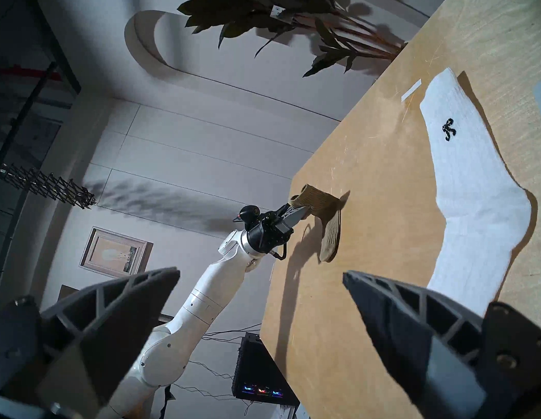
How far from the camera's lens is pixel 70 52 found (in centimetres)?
193.9

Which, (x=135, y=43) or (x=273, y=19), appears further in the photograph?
(x=135, y=43)

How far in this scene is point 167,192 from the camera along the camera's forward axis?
243.5 cm

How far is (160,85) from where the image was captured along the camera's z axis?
228.6 cm

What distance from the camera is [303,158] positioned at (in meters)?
2.84

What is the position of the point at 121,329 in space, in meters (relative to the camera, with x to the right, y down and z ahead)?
(-0.045, 0.037, 0.070)

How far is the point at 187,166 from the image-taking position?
2535 mm

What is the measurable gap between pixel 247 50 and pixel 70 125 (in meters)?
2.04

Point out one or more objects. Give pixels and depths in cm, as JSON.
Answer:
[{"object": "white crew sock", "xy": [476, 205], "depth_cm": 19.4}, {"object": "olive-brown ankle sock", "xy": [329, 230], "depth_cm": 50.2}]

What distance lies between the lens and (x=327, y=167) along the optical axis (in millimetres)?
614

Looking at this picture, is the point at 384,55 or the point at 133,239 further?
the point at 133,239

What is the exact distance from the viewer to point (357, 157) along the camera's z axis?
1.529 ft

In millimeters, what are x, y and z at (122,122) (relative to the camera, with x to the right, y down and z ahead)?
(-1590, -932, 2489)

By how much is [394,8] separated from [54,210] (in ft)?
10.56

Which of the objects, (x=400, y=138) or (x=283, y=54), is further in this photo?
(x=283, y=54)

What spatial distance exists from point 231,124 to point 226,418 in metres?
2.93

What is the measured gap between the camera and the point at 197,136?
263.4cm

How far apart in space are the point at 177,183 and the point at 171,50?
49.44 inches
